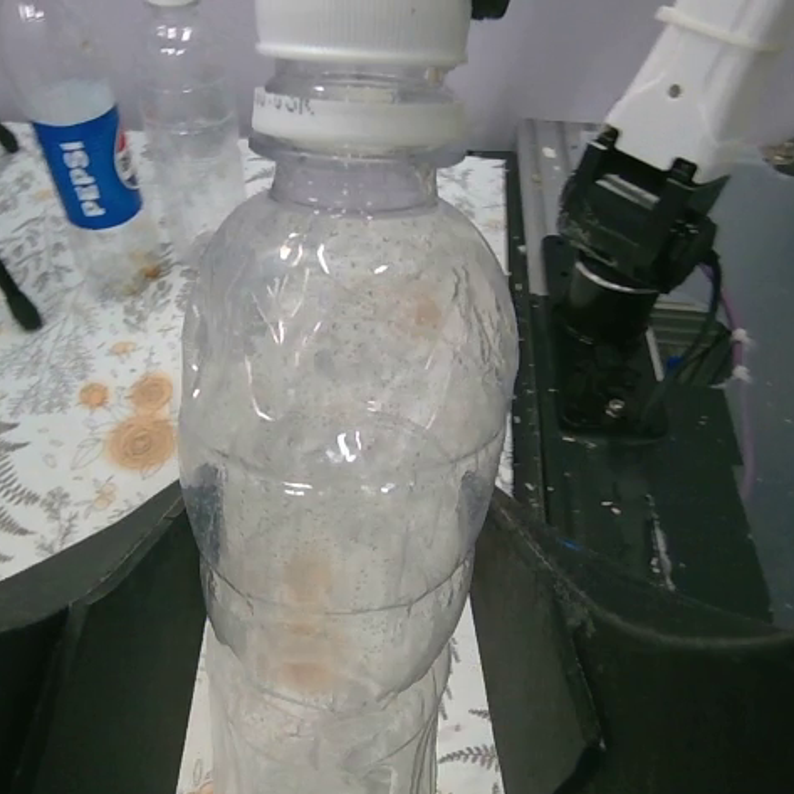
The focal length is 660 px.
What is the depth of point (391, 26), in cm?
8.3
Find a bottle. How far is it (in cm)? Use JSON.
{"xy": [52, 59], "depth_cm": 37.4}
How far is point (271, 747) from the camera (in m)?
0.122
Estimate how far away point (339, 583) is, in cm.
10.3
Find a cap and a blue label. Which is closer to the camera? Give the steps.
Cap: pixel (363, 32), depth ≈ 8.3 cm
Blue label: pixel (86, 155), depth ≈ 41.2 cm
Comparison: 8.3 < 41.2
Closer: cap
